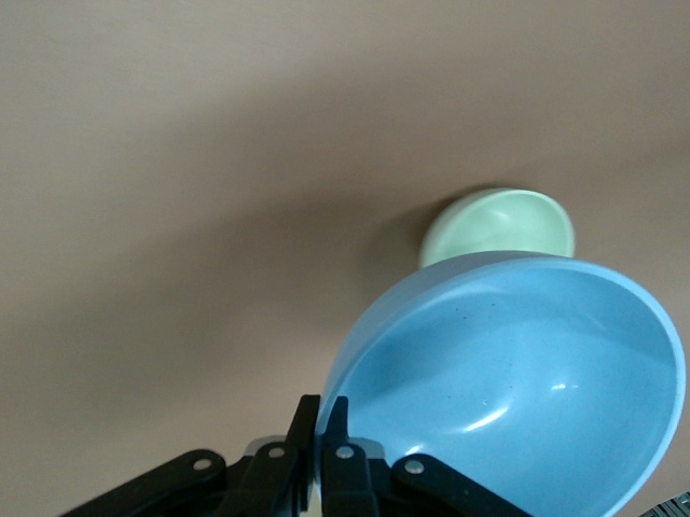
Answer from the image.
Can you tell how far the spot at pixel (22, 86) is from the camera? Approximately 27.0 cm.
When you look at this picture and think about how far things are from the camera, which would you say is nearer, the spot at pixel (31, 399) or the blue bowl at (518, 389)? The blue bowl at (518, 389).
From where the camera sits, does the spot at pixel (124, 465) lie nearer than the spot at pixel (447, 184)? (yes/no) No.
How far back from the spot at pixel (516, 389) is the spot at pixel (666, 44) along the optical axis? Approximately 18.0 cm.
From the camera, how far is the spot at pixel (50, 391)? Approximately 37.1 cm.
